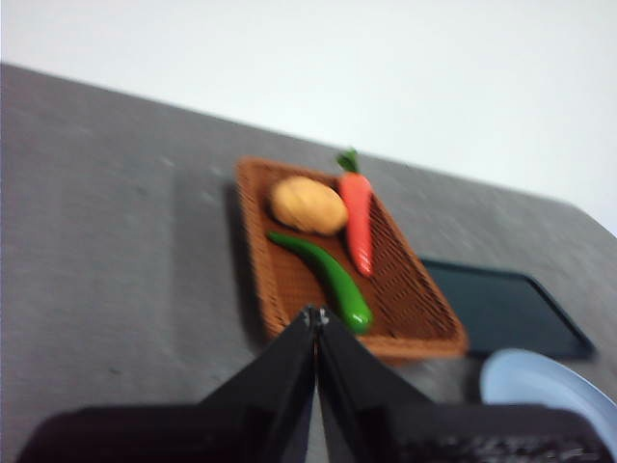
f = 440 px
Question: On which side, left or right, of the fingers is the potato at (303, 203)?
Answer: left

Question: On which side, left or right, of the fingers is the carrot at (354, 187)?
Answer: right

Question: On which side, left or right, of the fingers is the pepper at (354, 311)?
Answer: right

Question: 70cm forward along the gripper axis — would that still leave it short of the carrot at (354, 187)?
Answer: no

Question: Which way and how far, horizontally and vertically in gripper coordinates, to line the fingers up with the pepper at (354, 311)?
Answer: right 3.5cm, then down 13.9cm

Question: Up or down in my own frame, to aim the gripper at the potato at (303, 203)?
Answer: down

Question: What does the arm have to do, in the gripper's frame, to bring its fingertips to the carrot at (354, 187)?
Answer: right 4.7cm, then down 6.7cm, then forward 42.4cm

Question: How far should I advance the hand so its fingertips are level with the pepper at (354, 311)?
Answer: roughly 24.8cm

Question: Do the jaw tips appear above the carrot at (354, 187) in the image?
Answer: no

